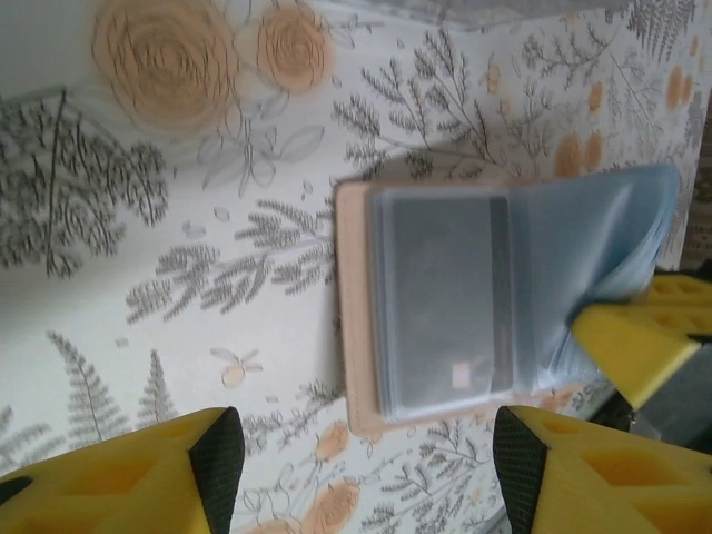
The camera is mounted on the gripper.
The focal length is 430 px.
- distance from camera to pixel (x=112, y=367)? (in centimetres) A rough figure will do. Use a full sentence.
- In this image, the depth of pixel (x=112, y=367) is roughly 13 centimetres.
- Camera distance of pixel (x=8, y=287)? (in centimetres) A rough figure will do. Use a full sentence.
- The z-distance from the camera to pixel (x=8, y=287) is 11 centimetres.
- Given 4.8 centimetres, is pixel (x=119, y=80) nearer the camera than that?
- No
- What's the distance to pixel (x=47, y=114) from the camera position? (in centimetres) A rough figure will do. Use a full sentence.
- The distance between the lens and pixel (x=47, y=114) is 11 centimetres.
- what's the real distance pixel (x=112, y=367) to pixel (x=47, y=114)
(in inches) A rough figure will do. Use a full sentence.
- From pixel (x=112, y=367) to pixel (x=47, y=114) it is 3 inches.
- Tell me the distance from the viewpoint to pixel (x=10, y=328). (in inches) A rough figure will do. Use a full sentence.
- Along the camera's viewing axis, pixel (x=10, y=328) is 4 inches out.
